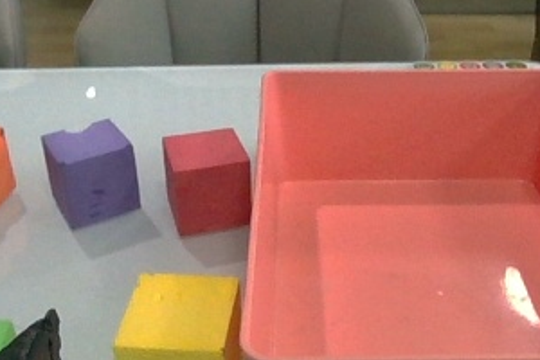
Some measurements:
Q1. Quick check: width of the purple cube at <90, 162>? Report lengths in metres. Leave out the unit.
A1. 0.067

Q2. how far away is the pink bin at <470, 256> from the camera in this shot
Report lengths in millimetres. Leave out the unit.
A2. 538

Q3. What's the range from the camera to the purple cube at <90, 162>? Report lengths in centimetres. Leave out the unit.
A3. 55.7

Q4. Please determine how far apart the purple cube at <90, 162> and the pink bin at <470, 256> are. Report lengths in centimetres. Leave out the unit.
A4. 29.9

